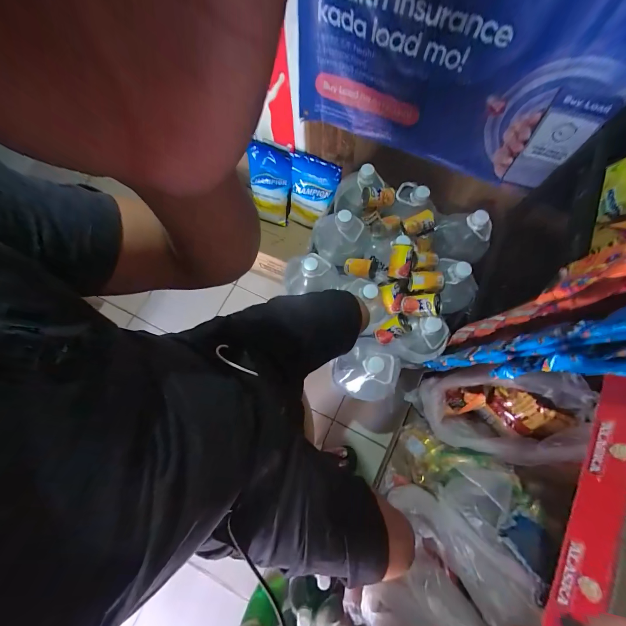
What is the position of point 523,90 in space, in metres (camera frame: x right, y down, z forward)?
(0.416, -0.440, 0.541)

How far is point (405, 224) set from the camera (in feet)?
2.559

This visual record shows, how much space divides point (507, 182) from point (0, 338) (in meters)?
0.979

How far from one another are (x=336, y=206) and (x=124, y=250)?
2.686 feet

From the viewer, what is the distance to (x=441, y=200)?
2.757 feet

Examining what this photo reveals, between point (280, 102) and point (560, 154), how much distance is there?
2.344 ft

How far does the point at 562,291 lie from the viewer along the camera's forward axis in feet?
0.963

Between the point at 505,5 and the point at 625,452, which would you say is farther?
the point at 505,5

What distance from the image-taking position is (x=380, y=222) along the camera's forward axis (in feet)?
2.668

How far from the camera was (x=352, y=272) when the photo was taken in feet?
2.750

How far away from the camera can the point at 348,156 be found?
89.8 centimetres

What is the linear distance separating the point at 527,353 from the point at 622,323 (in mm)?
120

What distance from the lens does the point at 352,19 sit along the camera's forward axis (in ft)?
1.692

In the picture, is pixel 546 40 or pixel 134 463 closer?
pixel 134 463

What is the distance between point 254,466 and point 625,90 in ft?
2.856

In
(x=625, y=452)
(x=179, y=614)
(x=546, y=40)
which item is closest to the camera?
(x=625, y=452)

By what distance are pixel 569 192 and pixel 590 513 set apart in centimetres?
67.5

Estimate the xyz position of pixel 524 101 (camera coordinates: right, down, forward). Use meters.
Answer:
(0.429, -0.429, 0.557)

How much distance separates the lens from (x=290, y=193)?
108.9 cm

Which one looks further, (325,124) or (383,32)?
(325,124)

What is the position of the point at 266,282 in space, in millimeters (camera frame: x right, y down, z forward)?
(-191, -125, 1125)

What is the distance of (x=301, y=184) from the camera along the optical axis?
1044 millimetres

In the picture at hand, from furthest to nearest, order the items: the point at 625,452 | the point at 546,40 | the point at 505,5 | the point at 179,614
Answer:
the point at 179,614
the point at 505,5
the point at 546,40
the point at 625,452
